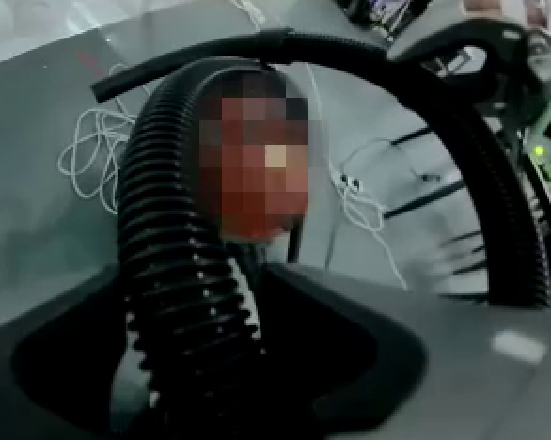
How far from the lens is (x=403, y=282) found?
1.489 metres

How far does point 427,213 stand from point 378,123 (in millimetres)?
705

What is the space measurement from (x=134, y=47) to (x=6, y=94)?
1.739ft

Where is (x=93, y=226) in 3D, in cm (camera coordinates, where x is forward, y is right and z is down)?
(63.2, -44.9, 4.0)

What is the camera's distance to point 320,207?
1.247m

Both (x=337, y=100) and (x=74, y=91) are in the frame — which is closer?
(x=74, y=91)

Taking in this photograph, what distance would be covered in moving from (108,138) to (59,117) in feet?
0.528

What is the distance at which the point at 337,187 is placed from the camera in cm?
136.6

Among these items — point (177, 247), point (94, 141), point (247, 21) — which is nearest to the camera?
point (177, 247)

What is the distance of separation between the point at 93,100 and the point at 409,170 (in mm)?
2020

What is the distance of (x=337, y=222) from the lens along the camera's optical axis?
1.289 m

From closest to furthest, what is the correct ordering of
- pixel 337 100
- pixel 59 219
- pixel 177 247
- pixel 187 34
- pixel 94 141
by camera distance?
pixel 177 247, pixel 59 219, pixel 94 141, pixel 187 34, pixel 337 100

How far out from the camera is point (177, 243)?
0.096 metres

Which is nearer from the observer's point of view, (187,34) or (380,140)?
(187,34)

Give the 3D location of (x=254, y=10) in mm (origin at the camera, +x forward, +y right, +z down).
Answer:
(1481, -61, -1302)

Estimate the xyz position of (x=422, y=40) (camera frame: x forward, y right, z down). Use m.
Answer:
(0.198, 0.128, -0.132)

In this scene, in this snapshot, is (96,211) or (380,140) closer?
(96,211)

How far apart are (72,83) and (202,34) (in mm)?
735

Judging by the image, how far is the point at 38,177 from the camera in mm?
551

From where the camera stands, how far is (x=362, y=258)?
1.326m

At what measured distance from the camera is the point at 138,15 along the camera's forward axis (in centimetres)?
90.0

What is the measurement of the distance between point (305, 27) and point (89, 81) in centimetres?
192.6

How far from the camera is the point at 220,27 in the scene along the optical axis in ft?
4.050
